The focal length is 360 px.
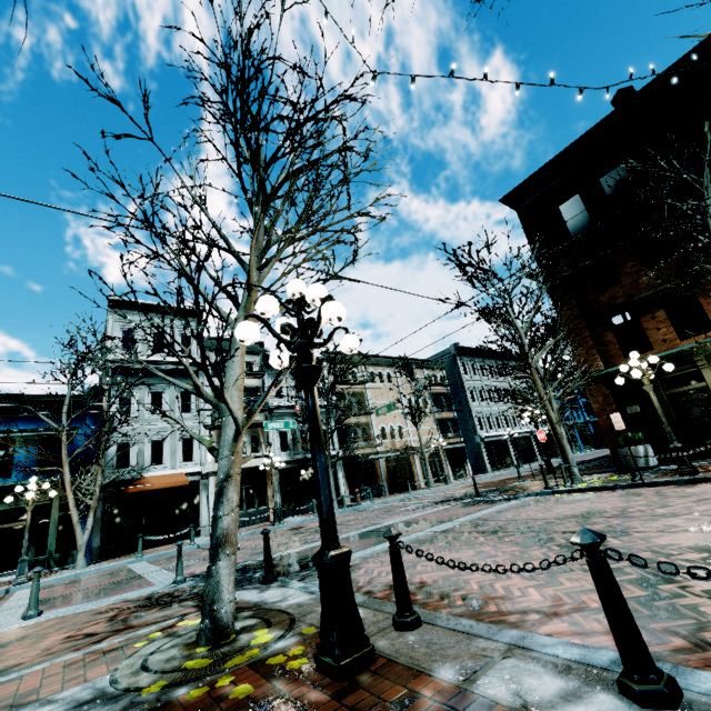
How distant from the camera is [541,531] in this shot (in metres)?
7.09

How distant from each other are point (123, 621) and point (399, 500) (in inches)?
718

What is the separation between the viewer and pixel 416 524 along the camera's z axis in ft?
35.6

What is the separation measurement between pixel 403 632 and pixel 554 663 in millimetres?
1378

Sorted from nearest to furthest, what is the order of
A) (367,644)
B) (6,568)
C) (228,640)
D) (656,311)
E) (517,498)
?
(367,644)
(228,640)
(517,498)
(656,311)
(6,568)

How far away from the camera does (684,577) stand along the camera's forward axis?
3820mm

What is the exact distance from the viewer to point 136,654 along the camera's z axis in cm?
399

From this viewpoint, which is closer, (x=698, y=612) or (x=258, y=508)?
(x=698, y=612)

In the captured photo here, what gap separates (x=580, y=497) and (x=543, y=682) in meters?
10.0

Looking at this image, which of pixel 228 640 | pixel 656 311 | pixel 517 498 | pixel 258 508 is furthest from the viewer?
pixel 258 508

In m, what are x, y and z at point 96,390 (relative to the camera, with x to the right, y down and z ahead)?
(-12.72, 1.72, 17.44)

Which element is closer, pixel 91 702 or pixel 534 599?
pixel 91 702

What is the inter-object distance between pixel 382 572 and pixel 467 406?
33.1m

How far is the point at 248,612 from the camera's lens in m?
4.77

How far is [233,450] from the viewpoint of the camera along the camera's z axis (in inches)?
187

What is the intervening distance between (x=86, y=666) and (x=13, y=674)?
2.81 ft

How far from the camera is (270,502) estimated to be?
22.5 metres

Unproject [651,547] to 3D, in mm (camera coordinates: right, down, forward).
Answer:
(4145, 2683, 4977)

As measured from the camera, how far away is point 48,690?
11.7ft

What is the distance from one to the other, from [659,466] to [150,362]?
2529cm

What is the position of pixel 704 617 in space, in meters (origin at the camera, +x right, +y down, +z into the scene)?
(2.93, 2.19, 2.98)

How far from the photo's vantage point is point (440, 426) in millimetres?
35031

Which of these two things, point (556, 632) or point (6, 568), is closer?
point (556, 632)
